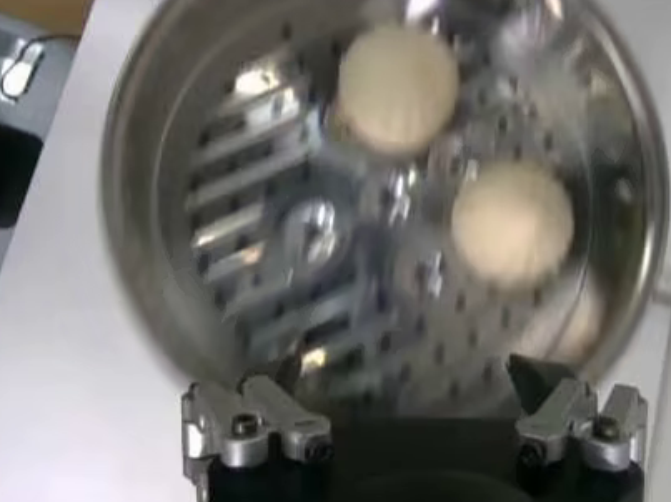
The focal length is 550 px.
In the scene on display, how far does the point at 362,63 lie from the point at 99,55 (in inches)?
11.58

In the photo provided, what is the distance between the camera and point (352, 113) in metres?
0.334

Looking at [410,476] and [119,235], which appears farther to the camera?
[119,235]

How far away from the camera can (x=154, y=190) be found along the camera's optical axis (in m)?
0.337

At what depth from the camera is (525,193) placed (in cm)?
30.7

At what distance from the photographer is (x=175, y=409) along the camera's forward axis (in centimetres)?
47.3

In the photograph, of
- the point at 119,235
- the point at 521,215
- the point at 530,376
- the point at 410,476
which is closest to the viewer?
the point at 410,476

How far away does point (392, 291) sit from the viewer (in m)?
0.343

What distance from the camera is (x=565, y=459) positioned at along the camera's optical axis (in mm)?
147

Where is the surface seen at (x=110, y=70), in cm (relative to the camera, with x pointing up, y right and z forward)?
(16.1, -19.9, 49.7)

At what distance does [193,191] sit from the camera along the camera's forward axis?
0.345 m

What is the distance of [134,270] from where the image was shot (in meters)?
0.272

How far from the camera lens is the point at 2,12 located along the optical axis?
3.929 feet

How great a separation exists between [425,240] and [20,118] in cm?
94.6

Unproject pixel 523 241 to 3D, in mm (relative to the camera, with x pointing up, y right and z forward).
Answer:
(5, 109, 307)

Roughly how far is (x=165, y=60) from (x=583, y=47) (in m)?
0.233

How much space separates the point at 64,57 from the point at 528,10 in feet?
3.150

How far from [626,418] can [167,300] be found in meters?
0.244

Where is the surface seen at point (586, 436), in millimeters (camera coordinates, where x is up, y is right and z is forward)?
(-52, 71, 149)

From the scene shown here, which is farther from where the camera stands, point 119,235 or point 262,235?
point 262,235

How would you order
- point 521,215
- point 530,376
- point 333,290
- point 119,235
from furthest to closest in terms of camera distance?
point 333,290, point 521,215, point 119,235, point 530,376

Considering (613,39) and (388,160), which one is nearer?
(613,39)

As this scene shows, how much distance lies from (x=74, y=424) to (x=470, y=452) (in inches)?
16.34
